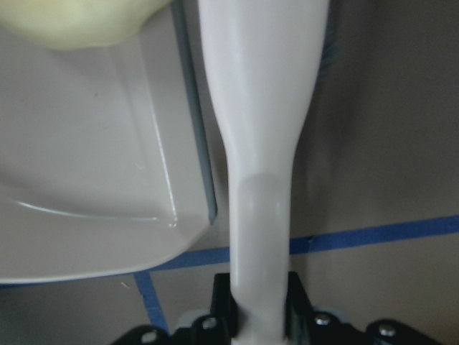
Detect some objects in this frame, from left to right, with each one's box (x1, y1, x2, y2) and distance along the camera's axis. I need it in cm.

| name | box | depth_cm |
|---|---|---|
| pale yellow object | [0, 0, 171, 50] | 14.4 |
| white dustpan | [0, 9, 209, 283] | 17.1 |
| blue tape | [134, 271, 169, 333] | 19.6 |
| blue tape | [151, 216, 459, 272] | 17.4 |

